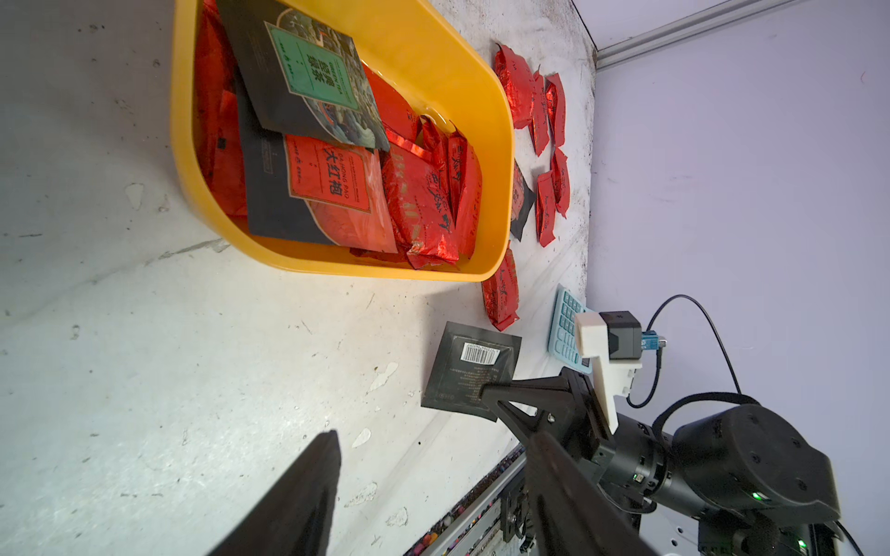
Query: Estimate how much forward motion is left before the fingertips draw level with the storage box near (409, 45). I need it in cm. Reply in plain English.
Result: For the fingertips to be even with the storage box near (409, 45), the arm must advance 20.6 cm.
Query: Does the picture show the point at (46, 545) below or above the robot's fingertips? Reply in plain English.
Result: The point at (46, 545) appears below the robot's fingertips in the picture.
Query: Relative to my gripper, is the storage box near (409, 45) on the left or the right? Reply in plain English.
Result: For alignment with the storage box near (409, 45), the direction of travel is left.
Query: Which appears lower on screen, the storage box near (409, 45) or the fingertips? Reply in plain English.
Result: The fingertips are lower in the frame.
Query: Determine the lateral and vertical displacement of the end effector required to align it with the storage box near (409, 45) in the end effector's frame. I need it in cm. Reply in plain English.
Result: Aligning the claw with the storage box near (409, 45) in the end effector's frame takes 2.0 cm left and 12.4 cm up.
